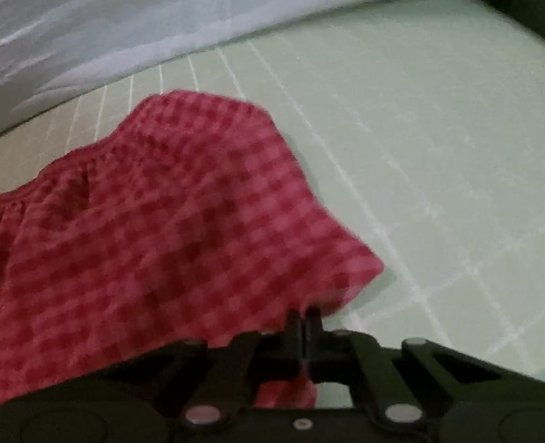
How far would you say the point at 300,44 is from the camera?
1.128ft

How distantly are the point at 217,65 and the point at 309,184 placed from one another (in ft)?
0.669

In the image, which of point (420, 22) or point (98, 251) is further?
point (420, 22)

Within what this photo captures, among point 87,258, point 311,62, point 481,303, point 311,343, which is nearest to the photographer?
point 311,343

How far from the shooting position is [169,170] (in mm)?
238

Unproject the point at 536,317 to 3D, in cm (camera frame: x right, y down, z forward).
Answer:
(14.4, 5.3, 14.3)

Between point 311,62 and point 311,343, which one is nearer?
point 311,343

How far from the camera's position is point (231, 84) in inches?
12.13

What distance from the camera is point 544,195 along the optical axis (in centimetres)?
18.9

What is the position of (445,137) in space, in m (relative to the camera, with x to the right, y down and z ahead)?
(0.130, -0.065, 0.231)

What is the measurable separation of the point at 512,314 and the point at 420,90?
0.209 meters

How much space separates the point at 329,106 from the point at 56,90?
0.322 meters

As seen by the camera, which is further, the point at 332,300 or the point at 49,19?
the point at 49,19

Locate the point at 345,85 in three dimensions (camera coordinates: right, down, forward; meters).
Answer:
(0.063, -0.121, 0.284)

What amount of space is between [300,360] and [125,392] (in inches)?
1.92

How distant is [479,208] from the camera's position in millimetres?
190

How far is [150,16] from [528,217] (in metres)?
0.392

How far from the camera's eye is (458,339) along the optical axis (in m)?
0.146

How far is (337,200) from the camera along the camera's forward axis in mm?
208

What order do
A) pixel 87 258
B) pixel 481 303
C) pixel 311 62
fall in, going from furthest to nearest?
1. pixel 311 62
2. pixel 87 258
3. pixel 481 303

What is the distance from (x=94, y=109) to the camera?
32.8 cm

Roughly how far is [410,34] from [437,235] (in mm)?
292

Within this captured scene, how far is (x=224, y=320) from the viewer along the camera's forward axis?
0.161 meters
